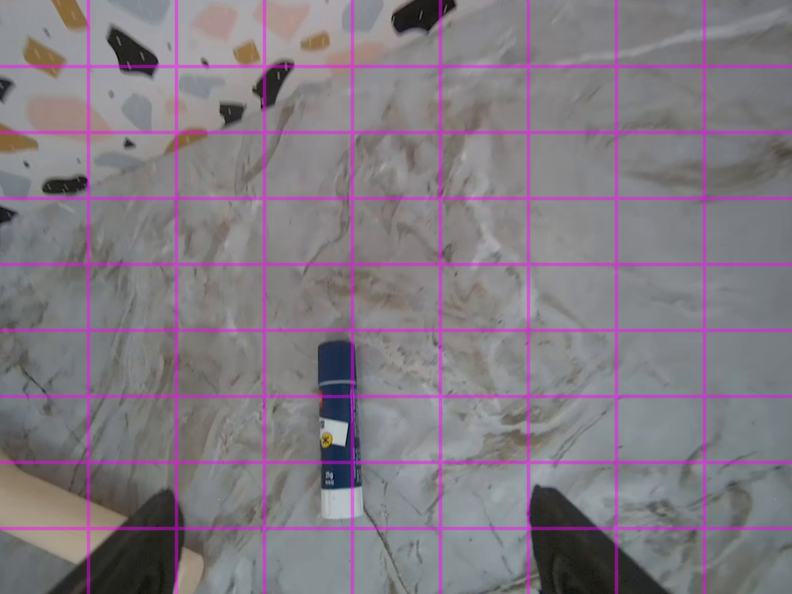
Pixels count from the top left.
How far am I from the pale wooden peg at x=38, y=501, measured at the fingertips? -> 12.0 in
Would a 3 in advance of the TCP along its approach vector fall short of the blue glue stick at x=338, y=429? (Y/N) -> Y
